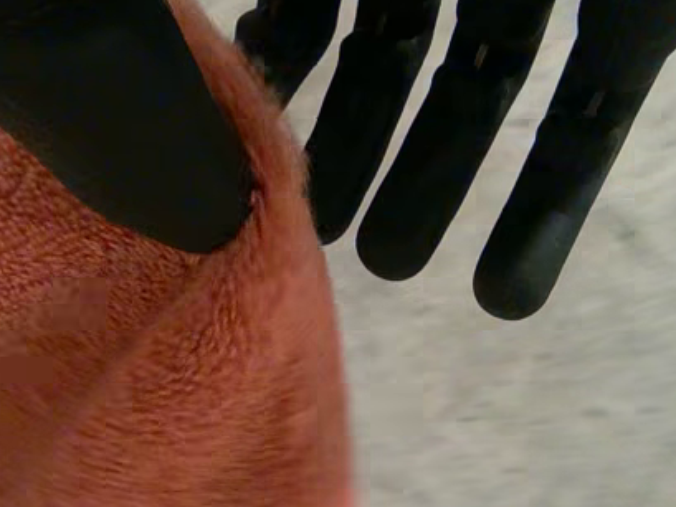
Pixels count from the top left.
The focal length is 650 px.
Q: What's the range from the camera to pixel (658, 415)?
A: Its depth is about 49.9 centimetres.
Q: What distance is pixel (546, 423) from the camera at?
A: It's roughly 51.1 centimetres from the lens.
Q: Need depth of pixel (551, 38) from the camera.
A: 58.2 centimetres.
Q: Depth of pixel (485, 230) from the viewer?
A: Roughly 55.4 centimetres from the viewpoint.
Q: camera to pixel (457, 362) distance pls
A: I'd estimate 53.3 centimetres.
